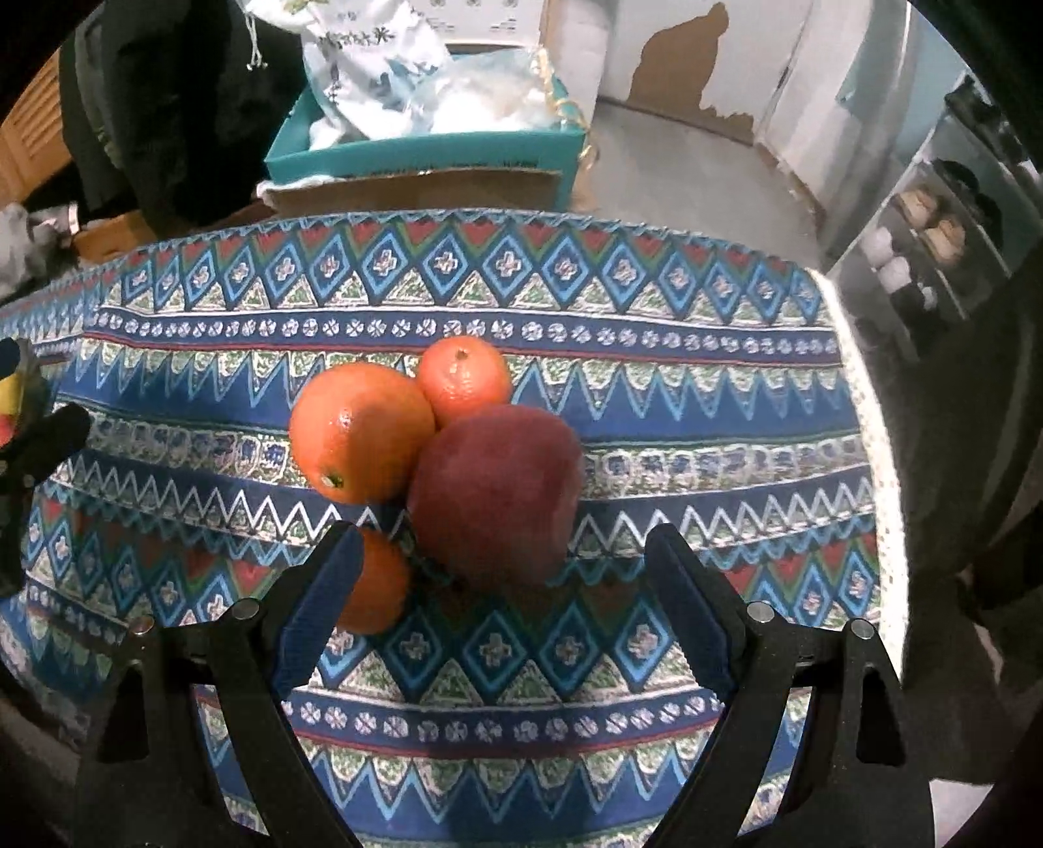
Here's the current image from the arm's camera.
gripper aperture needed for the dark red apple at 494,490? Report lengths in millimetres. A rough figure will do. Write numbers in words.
fifty-eight millimetres
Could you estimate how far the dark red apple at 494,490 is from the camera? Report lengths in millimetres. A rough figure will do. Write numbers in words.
one hundred twenty-four millimetres
